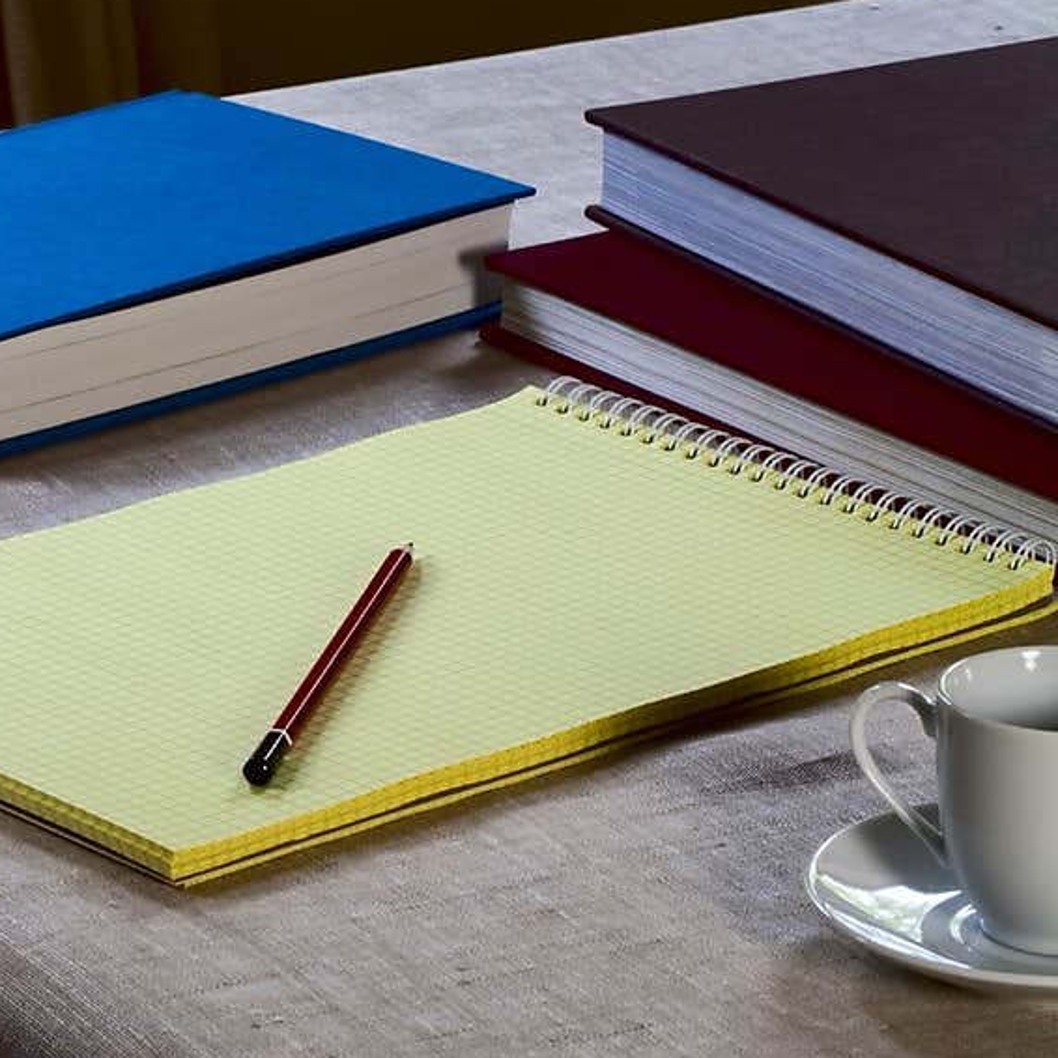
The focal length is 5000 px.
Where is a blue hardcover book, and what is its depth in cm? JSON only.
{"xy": [38, 279], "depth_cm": 137.4}
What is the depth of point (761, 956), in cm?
107.3
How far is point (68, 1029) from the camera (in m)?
1.060
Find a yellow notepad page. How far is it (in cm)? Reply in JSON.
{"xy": [443, 671], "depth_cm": 117.6}
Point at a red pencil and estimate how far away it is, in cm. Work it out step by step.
Position in the image: (326, 666)
Endpoints: (247, 780), (410, 539)
Span in the image = √((410 - 247)² + (780 - 539)²) = 291 px
Actual span ≈ 6.7 cm
Depth = focal length × actual span / span in the image = 5000 × 6.7 / 291 = 115.1 cm
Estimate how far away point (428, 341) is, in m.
1.435
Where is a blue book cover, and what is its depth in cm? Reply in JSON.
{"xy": [34, 225], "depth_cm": 142.8}
